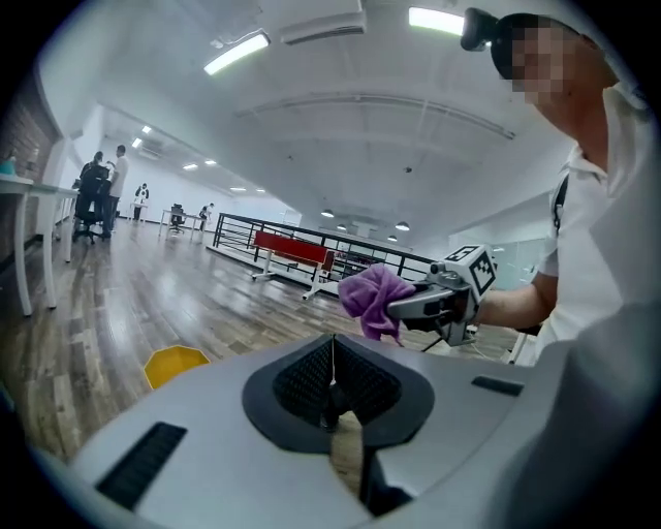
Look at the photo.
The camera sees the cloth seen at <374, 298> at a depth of 0.22 meters.
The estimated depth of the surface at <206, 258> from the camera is 2.52 meters.
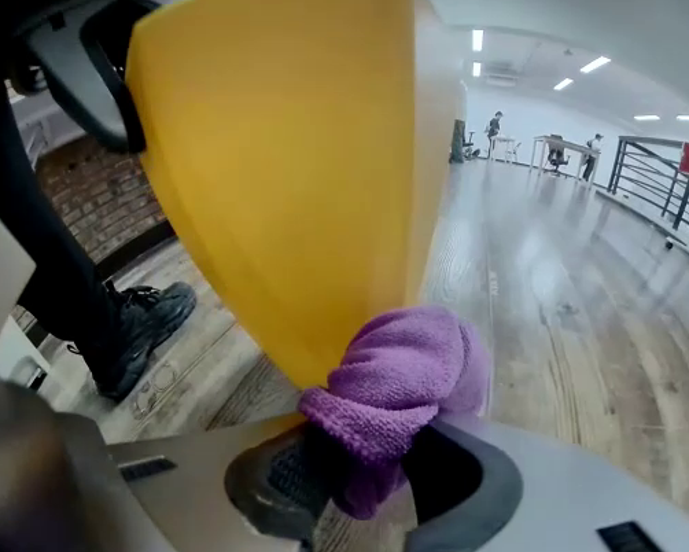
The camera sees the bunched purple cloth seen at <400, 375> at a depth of 0.07 meters.
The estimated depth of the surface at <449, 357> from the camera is 0.08 meters.
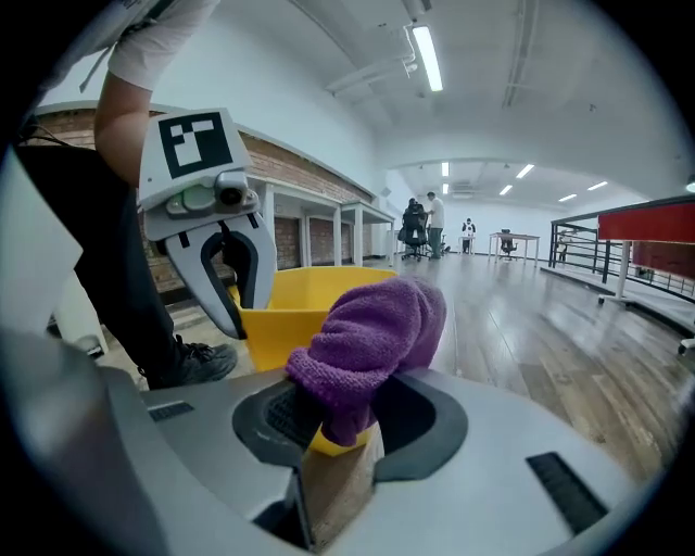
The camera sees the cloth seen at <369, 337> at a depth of 0.07 meters.
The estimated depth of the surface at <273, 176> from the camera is 1.44 meters.
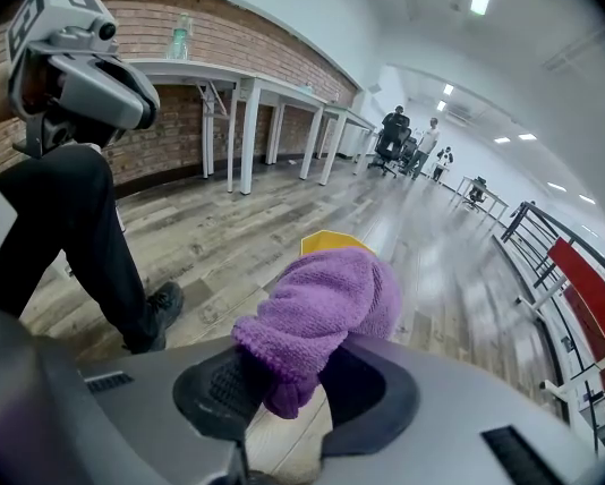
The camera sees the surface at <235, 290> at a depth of 0.59 meters.
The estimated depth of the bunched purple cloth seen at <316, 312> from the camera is 0.08 meters.
